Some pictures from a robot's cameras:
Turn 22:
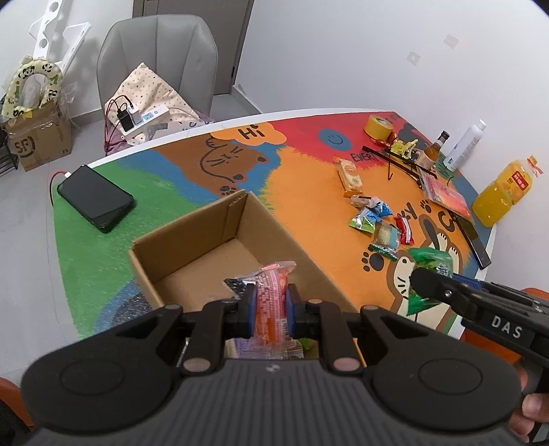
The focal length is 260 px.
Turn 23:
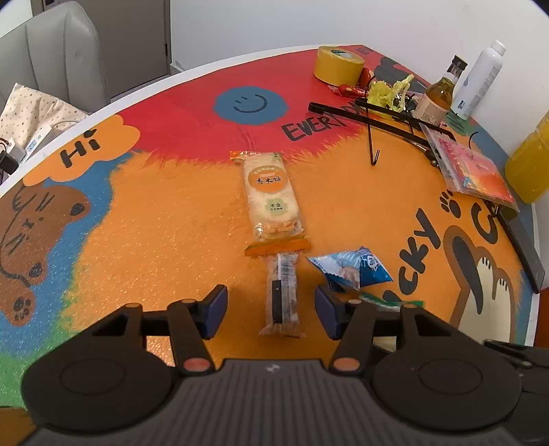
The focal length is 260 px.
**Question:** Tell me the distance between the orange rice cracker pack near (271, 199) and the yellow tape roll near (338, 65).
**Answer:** About 0.289 metres, straight-line.

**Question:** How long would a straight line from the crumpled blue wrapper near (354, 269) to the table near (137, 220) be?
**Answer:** Around 0.178 metres.

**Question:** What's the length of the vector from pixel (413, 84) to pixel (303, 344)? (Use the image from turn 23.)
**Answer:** About 0.617 metres apart.

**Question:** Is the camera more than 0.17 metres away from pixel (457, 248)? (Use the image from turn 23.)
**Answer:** yes

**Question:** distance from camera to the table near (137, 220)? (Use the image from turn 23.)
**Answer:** I'd say 0.198 metres.

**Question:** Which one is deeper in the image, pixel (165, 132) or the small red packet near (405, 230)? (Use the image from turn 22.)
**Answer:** The more distant is pixel (165, 132).

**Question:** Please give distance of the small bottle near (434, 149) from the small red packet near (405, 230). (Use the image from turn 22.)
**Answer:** Estimated: 0.347 metres.

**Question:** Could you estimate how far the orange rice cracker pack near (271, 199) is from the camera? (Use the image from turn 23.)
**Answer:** Roughly 0.196 metres.

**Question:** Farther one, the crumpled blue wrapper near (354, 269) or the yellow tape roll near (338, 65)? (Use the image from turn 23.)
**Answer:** The yellow tape roll is deeper.

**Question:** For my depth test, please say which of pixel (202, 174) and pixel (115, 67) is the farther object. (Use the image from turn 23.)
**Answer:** The more distant is pixel (115, 67).

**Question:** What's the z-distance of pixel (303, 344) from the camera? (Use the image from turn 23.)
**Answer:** Maybe 0.170 metres.

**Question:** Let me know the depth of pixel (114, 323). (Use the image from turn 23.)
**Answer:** 0.079 metres, roughly.

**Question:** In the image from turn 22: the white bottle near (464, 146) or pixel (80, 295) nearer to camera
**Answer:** Pixel (80, 295) is nearer the lens.

